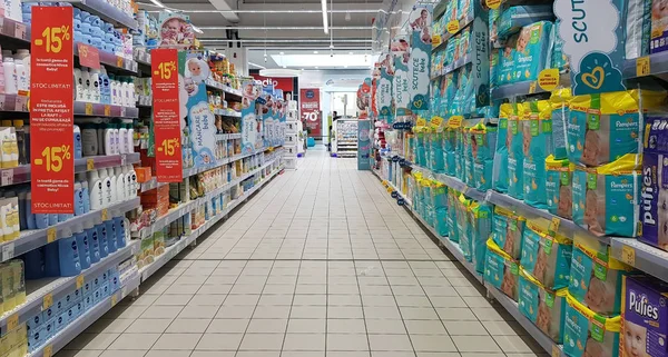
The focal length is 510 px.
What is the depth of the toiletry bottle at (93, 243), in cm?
335.9
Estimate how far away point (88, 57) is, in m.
3.084
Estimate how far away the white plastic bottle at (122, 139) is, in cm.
370.3
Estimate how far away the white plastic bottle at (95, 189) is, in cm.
334.0
